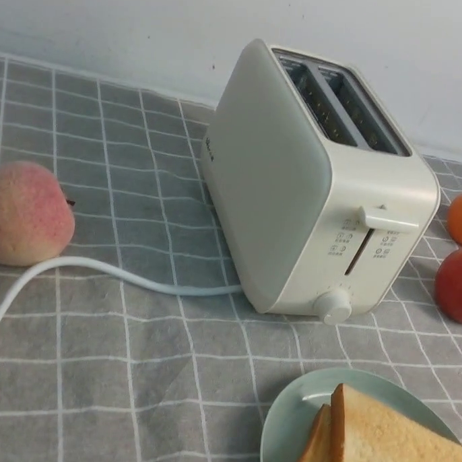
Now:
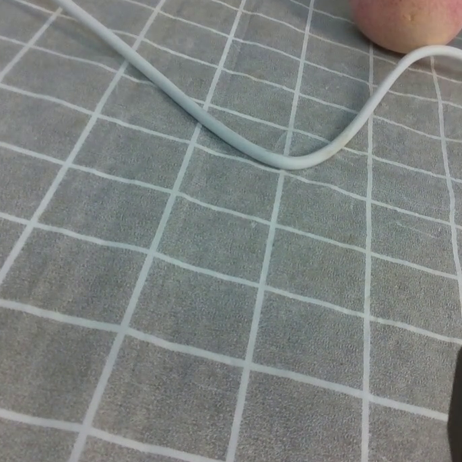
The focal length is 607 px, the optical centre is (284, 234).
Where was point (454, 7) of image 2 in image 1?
[54, 232]
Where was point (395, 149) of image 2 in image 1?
[6, 395]
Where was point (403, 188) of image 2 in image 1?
[10, 440]
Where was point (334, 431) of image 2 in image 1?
out of view
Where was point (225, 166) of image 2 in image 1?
out of view
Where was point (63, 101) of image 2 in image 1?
out of view
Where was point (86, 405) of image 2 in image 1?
out of view
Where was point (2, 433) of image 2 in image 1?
out of view
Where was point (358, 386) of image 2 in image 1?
out of view
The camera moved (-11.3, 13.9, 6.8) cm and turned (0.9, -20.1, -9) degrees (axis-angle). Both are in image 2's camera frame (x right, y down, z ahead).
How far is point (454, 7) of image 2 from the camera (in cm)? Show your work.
Match in image 1: (54, 232)
Lens distortion: small
With the camera's turn undone = (54, 232) rotated by (-0.9, 20.1, 9) degrees = (278, 224)
Shift in y = 224 - 7 = 217 px
Pixels from centre = 224 - 234 = -10 px
Depth = (focal length × move down - pixels from centre × move ahead) / shift = (607 × 13.9 - (-10) × 6.8) / 217 = (8437.3 - (-68)) / 217 = 8505.3 / 217 = 39.2 cm
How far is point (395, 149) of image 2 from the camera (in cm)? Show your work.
Match in image 1: (6, 395)
Lens distortion: small
With the camera's turn undone = (6, 395) rotated by (-0.9, 20.1, 9) degrees = (215, 364)
Shift in y = 364 - 149 = 215 px
Pixels from centre = 364 - 234 = 130 px
Depth = (focal length × move down - pixels from centre × move ahead) / shift = (607 × 13.9 - 130 × 6.8) / 215 = (8437.3 - 884) / 215 = 7553.3 / 215 = 35.1 cm
